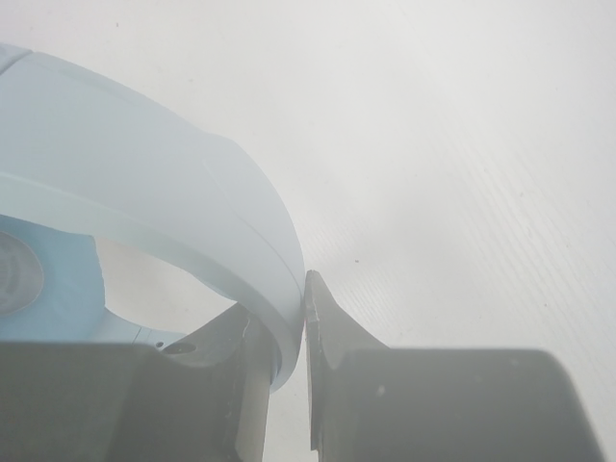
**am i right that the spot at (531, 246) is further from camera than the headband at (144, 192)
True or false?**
True

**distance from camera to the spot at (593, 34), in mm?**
I'd estimate 199 millimetres.

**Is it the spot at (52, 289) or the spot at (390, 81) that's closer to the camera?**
the spot at (52, 289)

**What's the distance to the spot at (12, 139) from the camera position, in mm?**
I'd estimate 64 millimetres.

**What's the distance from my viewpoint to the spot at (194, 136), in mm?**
Close to 94 millimetres.

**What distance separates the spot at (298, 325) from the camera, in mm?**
Estimated at 114 millimetres.

